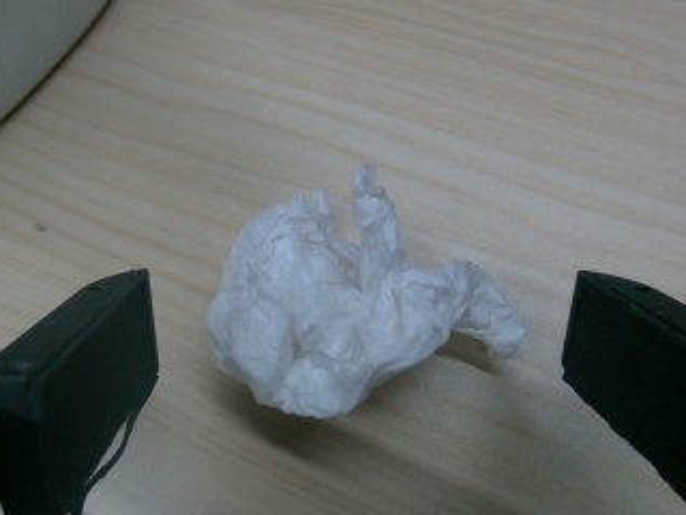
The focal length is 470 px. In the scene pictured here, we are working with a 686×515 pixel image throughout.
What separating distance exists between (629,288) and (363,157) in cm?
8.6

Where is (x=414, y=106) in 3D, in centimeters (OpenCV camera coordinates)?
(2.4, -5.0, 15.5)

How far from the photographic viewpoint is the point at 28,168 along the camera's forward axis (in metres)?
0.146

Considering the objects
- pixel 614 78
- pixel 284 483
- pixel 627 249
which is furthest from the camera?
pixel 614 78

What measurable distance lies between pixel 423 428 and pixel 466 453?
0.036ft

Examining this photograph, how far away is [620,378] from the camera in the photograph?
78 mm

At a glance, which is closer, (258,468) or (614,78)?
(258,468)

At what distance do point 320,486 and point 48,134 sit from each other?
0.141m

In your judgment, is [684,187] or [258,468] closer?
[258,468]

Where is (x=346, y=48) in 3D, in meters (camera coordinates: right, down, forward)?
(0.001, -0.075, 0.168)

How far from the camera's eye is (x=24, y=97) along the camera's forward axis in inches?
6.17

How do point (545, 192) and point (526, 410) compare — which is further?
point (545, 192)

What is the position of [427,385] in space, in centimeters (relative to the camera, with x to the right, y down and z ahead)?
(2.1, 3.1, 11.6)

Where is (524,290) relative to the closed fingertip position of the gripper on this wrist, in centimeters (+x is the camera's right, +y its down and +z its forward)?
(4.5, 0.2, 1.4)

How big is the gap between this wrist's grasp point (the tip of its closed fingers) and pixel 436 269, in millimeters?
28

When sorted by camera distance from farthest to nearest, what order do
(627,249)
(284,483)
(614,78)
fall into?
(614,78) → (627,249) → (284,483)

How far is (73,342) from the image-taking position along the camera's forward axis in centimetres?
6.1

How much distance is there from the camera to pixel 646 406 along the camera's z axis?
0.241ft

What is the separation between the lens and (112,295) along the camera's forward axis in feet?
0.237

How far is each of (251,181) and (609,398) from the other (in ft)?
0.351

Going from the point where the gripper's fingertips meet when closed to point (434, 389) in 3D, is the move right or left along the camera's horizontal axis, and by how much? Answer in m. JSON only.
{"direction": "right", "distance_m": 0.019}

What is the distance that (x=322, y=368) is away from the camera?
0.096 metres

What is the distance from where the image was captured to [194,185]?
0.142 m

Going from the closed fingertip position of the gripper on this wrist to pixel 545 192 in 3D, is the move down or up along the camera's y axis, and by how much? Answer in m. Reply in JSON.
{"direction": "up", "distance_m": 0.026}

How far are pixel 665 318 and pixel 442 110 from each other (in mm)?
103

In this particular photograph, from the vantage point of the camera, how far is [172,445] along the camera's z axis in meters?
0.110

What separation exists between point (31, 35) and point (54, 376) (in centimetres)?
14.7
